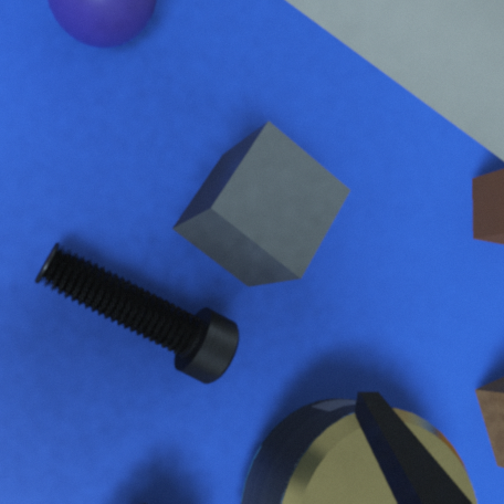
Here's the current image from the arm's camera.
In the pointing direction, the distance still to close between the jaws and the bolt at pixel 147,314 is 1.8 inches.
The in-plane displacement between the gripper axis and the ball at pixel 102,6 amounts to 0.8 inches to the left and 3.9 inches up.
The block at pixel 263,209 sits 2.9 inches from the gripper's fingertips.
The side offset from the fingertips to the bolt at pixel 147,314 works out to 0.3 inches to the left.
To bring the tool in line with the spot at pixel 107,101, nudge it left.
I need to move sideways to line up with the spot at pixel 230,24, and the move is 1.1 inches to the right.
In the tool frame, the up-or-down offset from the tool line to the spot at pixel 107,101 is 2.6 inches up.
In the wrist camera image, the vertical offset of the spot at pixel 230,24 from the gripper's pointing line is 3.7 inches up.
